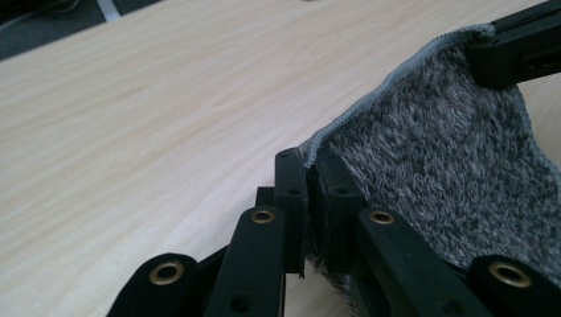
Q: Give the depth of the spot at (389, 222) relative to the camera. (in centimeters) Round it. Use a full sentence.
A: Measured from the camera, the spot at (389, 222) is 7 centimeters away.
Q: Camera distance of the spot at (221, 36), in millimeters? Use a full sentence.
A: From where the picture was taken, the spot at (221, 36) is about 274 millimeters away.
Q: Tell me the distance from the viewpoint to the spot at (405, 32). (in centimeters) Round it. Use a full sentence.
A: In this image, the depth of the spot at (405, 32) is roughly 27 centimeters.
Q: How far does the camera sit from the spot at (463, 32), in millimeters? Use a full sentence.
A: Looking through the camera, the spot at (463, 32) is about 112 millimeters away.
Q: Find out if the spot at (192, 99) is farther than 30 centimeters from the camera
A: Nope.
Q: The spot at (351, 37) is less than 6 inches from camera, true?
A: Nope.
